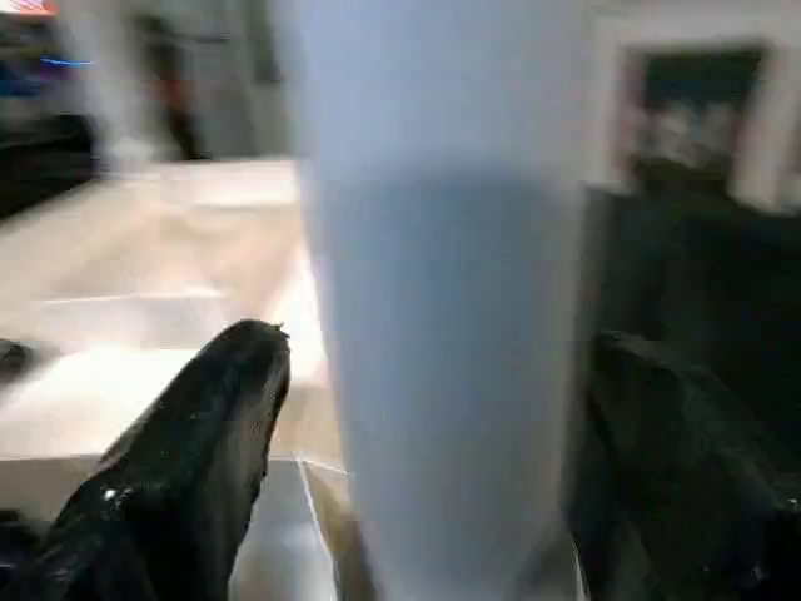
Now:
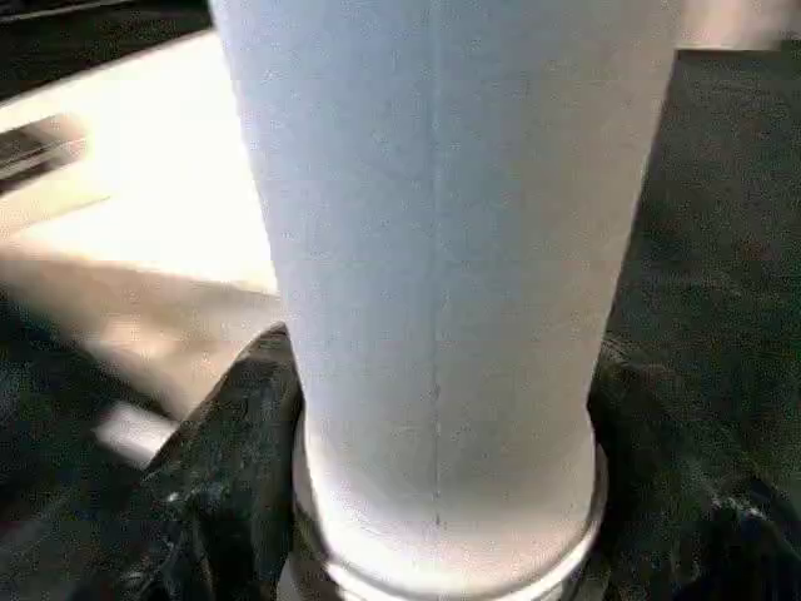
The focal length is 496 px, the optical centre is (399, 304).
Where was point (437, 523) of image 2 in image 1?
out of view
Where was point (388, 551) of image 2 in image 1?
out of view
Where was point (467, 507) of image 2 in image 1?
out of view
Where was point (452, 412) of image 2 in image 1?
out of view
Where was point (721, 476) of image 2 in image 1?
on the gripper
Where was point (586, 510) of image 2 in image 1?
out of view
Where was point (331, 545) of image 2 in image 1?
out of view
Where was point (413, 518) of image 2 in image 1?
out of view
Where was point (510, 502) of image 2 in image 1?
out of view
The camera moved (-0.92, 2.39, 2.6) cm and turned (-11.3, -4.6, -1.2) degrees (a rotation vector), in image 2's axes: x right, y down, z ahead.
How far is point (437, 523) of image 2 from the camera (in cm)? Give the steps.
Match in image 1: out of view, so can't triangulate
Depth by eye ≈ 7.1 cm
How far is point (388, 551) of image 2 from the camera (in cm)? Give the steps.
Match in image 1: out of view, so can't triangulate
Depth by eye ≈ 7.3 cm
